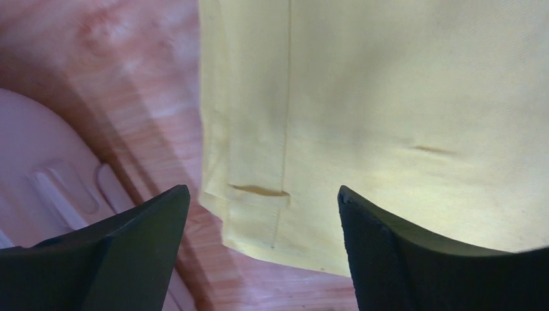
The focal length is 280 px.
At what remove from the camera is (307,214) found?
0.668 feet

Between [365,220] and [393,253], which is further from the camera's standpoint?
[365,220]

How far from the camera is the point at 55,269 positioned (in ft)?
0.194

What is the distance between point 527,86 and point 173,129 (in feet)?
0.793

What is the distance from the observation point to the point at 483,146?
17.5cm

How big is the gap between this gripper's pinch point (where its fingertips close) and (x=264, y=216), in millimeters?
68

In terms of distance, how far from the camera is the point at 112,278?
80 mm

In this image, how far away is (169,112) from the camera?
0.769ft

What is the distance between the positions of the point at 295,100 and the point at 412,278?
13.3cm

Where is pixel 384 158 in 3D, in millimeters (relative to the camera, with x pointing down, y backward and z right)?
(3, -189, 77)

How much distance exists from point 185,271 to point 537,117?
1.083ft

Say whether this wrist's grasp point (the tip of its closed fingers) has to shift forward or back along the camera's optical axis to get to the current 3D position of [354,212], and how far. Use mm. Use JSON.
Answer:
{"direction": "back", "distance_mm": 31}

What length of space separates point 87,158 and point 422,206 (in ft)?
0.882

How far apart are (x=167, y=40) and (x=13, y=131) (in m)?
0.122

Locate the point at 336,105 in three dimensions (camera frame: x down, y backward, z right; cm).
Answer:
(-3.1, -18.0, 4.2)

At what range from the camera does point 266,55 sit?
0.179 m

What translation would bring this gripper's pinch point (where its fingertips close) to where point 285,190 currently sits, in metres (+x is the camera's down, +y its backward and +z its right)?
(0.007, -0.051, 0.016)

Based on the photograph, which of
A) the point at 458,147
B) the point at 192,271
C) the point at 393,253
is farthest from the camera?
the point at 192,271

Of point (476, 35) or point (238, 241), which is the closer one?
point (476, 35)

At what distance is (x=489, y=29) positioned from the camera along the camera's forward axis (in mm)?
143

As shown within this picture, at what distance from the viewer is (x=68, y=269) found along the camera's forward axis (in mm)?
63

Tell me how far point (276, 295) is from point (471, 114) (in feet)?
0.810

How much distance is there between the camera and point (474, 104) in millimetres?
166

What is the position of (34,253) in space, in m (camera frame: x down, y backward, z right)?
(0.020, -0.056, -0.048)

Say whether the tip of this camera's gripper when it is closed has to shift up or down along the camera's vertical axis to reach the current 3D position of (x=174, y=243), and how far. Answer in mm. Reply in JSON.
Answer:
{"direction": "down", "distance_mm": 22}

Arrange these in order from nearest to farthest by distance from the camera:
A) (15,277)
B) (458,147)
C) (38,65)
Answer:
(15,277) < (458,147) < (38,65)
